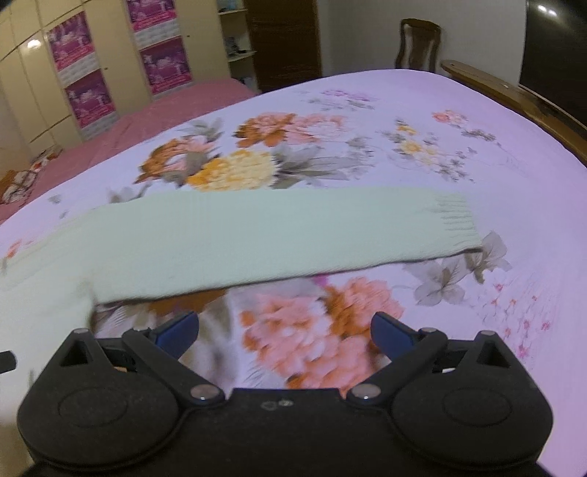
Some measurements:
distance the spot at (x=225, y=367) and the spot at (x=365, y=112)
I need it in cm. ~40.5cm
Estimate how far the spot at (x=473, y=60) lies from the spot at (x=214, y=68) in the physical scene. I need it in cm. ~215.2cm
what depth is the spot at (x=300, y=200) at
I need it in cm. ~27.1cm
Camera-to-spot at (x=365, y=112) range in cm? ~38.6cm
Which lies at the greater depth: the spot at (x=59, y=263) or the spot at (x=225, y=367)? the spot at (x=59, y=263)
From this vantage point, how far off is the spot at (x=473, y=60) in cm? ~120.6cm
